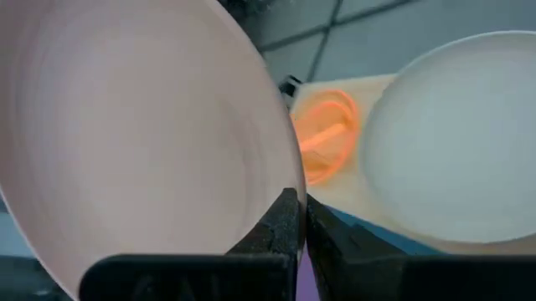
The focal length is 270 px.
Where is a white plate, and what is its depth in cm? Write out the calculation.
Location: (449, 138)
Edges: (448, 44), (448, 239)
Size in pixels = 239 - 44 = 195 px
Real size ≈ 19.2 cm
Depth = focal length * real size / size in pixels = 270 * 19.2 / 195 = 26.6 cm
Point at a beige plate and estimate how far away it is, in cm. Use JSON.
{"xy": [149, 155], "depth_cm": 15.2}
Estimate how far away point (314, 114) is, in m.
0.45
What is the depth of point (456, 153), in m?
0.27
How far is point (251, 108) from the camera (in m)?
0.12
